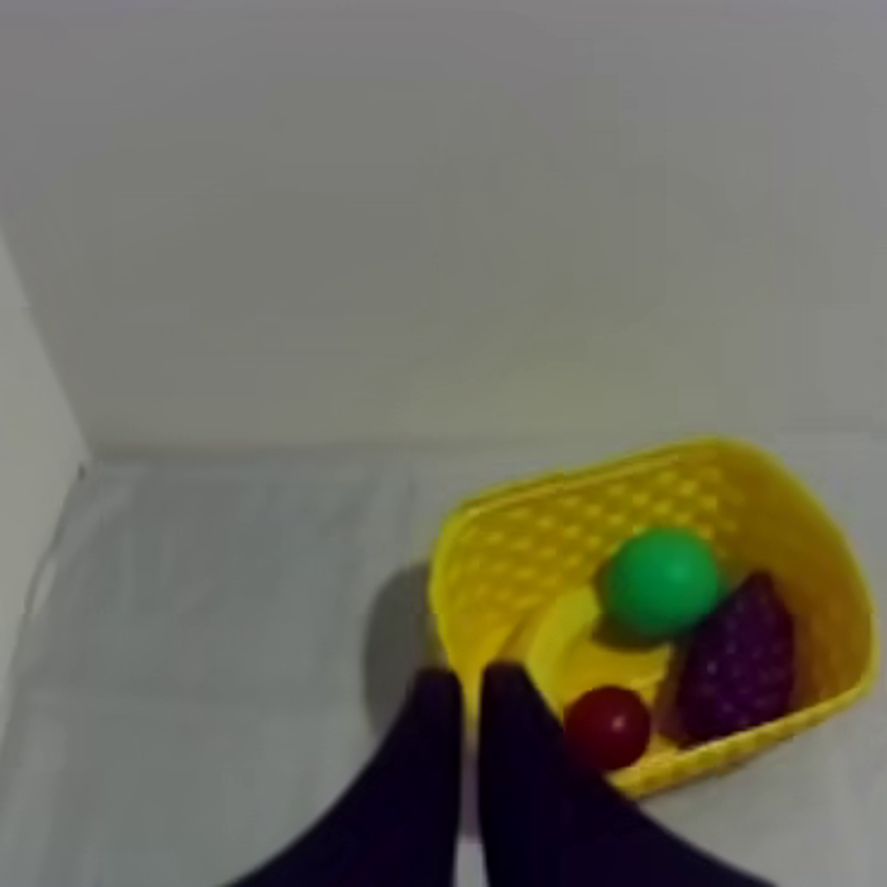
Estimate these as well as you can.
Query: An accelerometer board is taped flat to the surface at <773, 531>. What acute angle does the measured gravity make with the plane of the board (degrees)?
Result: roughly 7 deg
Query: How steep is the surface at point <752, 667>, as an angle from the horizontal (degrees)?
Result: roughly 10 deg
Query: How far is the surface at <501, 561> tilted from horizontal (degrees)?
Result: roughly 73 deg
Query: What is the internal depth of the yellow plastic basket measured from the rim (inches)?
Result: roughly 3.7 in
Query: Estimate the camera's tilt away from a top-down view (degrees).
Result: roughly 43 deg
